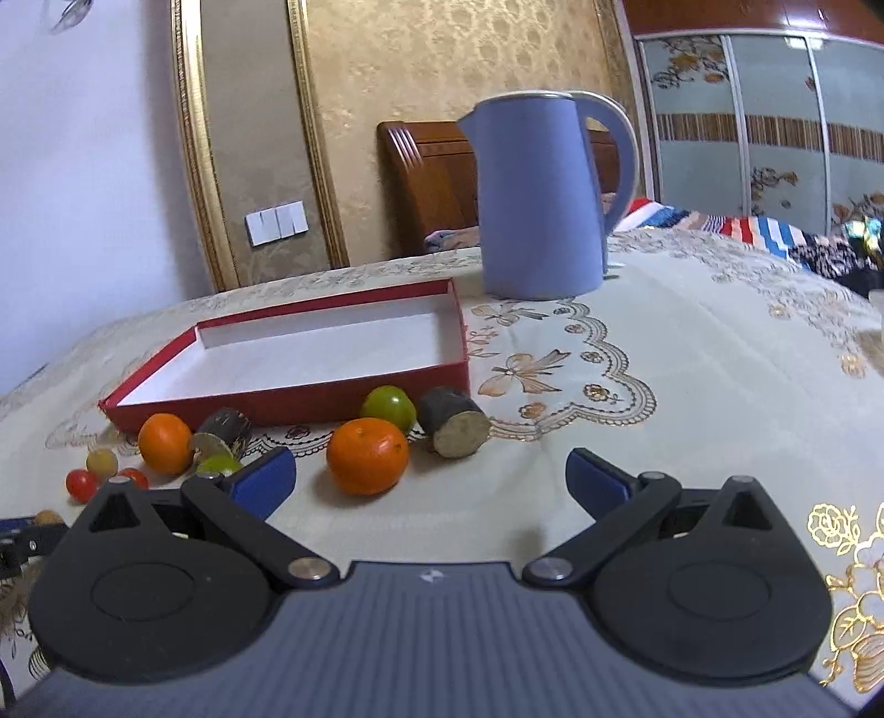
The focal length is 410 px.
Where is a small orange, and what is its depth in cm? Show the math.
Pixel: (366, 454)
Endpoints: (329, 468), (407, 443)
Apparent span = sqrt((407 - 329)**2 + (468 - 443)**2) = 82 px
Actual span ~ 4.3 cm
Depth = focal length * actual span / apparent span = 410 * 4.3 / 82 = 21.5 cm
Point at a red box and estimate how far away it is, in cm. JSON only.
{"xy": [299, 362], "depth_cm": 38.0}
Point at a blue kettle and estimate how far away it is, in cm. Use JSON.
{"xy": [545, 228], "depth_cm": 41.7}
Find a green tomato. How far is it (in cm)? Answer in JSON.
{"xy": [391, 405], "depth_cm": 24.2}
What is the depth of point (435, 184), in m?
1.32
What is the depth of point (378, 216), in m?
1.33
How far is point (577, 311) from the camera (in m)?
0.39
